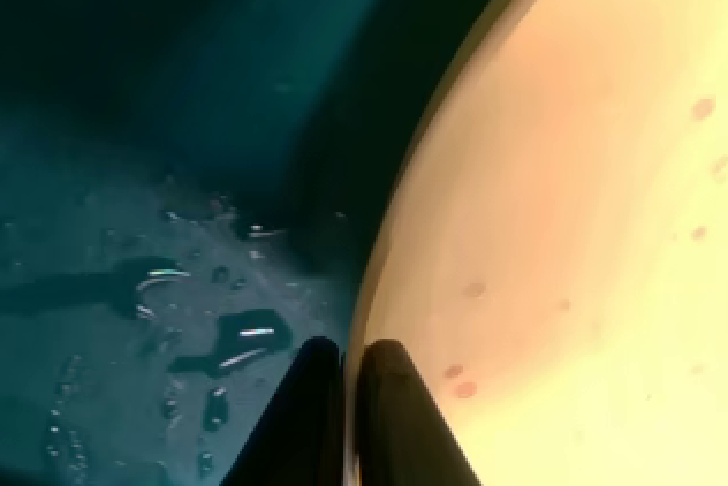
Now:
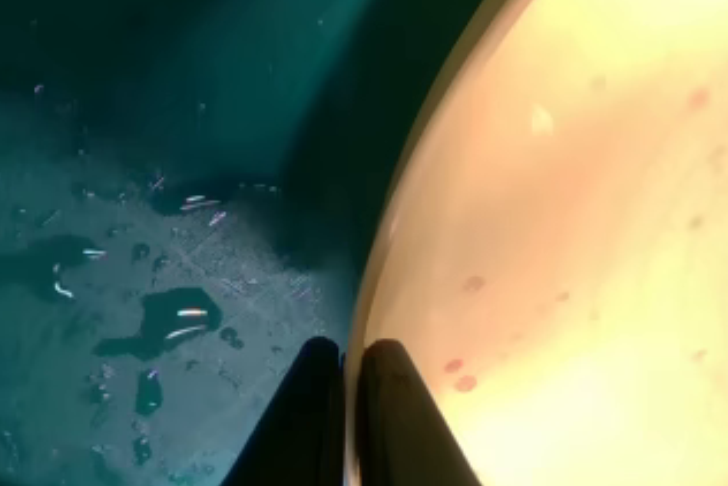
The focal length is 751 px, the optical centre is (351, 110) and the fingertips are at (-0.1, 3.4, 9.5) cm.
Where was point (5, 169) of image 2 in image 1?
[97, 193]
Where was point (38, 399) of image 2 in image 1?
[109, 413]
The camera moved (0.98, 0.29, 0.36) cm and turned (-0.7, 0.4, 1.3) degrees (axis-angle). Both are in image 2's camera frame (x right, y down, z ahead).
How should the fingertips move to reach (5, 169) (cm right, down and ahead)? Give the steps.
Match in image 1: (97, 193)
Lens distortion: small
Corrected for the turn = (97, 193) rotated by (0.7, -0.4, -1.3) degrees = (93, 190)
Shift in x = 93 - 5 = 88 px
Pixels from centre = 93 - 351 = -258 px
Depth = (focal length × move right - pixels from centre × move ahead) / shift = (751 × 0.98 - (-258) × 0.36) / 88 = (735.98 - (-92.88)) / 88 = 828.86 / 88 = 9.4 cm
Right of the camera = (x - centre x) × depth / focal length = (5 - 351) × 9.4 / 751 = -4.3 cm
Down from the camera = (y - centre y) × depth / focal length = (169 - 110) × 9.4 / 751 = 0.7 cm
Offset = (right, down, depth) - fingertips = (-4.3, 0.7, 9.4) - (-0.1, 3.4, 9.5) = (-4.2, -2.7, -0.1) cm
Would closing now pinch that exact spot? no
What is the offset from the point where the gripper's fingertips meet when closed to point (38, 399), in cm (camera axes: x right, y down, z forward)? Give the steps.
Match in image 1: (109, 413)
Lens distortion: small
Corrected for the turn = (109, 413) rotated by (0.7, -0.4, -1.3) degrees = (111, 408)
Shift in x = 111 - 38 = 73 px
Pixels from centre = 111 - 351 = -240 px
Depth = (focal length × move right - pixels from centre × move ahead) / shift = (751 × 0.98 - (-240) × 0.36) / 73 = (735.98 - (-86.4)) / 73 = 822.38 / 73 = 11.3 cm
Right of the camera = (x - centre x) × depth / focal length = (38 - 351) × 11.3 / 751 = -4.7 cm
Down from the camera = (y - centre y) × depth / focal length = (399 - 110) × 11.3 / 751 = 4.3 cm
Offset = (right, down, depth) - fingertips = (-4.7, 4.3, 11.3) - (-0.1, 3.4, 9.5) = (-4.6, 0.9, 1.8) cm
Would closing now pinch that exact spot? maybe
